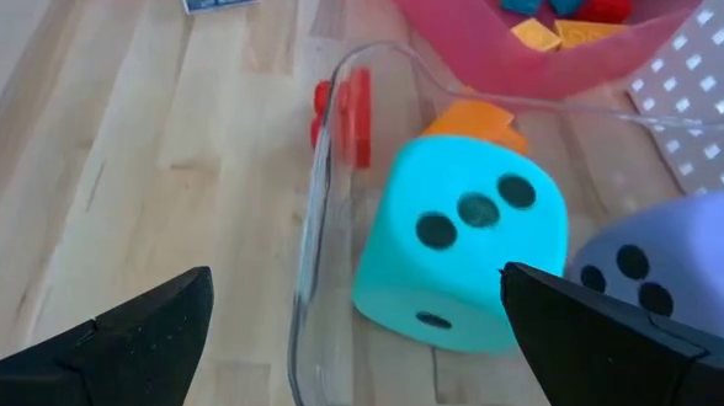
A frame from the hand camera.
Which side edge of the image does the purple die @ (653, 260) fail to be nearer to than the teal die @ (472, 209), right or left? left
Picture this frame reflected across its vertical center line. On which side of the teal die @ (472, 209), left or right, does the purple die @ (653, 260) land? left
